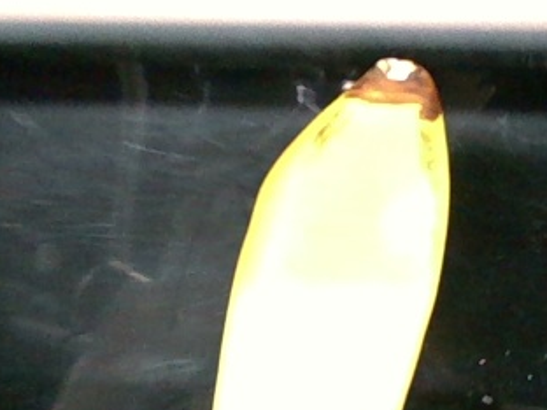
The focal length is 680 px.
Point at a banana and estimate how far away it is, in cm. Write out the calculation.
Location: (330, 372)
Opposite edges: (219, 353), (408, 392)
Size in pixels = sqrt((408 - 219)**2 + (392 - 353)**2) = 193 px
True size ~ 3.2 cm
Depth = focal length * true size / size in pixels = 680 * 3.2 / 193 = 11.3 cm
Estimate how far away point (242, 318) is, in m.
0.110
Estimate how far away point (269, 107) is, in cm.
21.6
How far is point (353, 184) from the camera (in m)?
0.103
